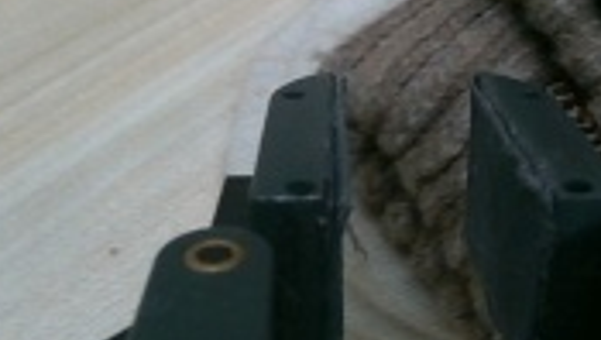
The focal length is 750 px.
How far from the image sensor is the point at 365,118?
0.432 ft

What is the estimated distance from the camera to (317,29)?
0.168 meters

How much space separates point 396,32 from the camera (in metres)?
0.140

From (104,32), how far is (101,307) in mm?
61

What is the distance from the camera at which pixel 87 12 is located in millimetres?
170

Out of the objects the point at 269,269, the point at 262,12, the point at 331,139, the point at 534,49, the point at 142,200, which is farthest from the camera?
the point at 262,12

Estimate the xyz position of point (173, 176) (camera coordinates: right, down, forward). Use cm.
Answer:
(-2.6, 0.1, 15.8)

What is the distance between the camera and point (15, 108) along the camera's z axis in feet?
0.523

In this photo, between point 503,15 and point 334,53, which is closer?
point 503,15

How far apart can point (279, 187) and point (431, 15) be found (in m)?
0.069

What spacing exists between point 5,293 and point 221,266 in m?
0.089

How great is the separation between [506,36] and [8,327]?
10.4 centimetres

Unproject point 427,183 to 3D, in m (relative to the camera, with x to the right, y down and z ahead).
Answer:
(0.020, 0.002, 0.119)

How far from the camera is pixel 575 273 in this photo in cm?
7.5

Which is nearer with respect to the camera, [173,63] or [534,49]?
[534,49]

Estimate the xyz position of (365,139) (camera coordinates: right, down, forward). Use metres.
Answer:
(0.012, -0.006, 0.134)

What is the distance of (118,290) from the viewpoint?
148 mm

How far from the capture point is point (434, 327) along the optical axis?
0.142m

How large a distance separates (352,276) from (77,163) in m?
0.061

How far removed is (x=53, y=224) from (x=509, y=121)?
0.098 metres

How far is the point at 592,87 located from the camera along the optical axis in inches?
4.28

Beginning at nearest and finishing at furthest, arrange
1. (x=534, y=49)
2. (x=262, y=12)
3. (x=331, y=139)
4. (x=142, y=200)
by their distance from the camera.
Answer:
(x=331, y=139) → (x=534, y=49) → (x=142, y=200) → (x=262, y=12)

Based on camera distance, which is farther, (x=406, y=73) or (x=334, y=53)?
(x=334, y=53)
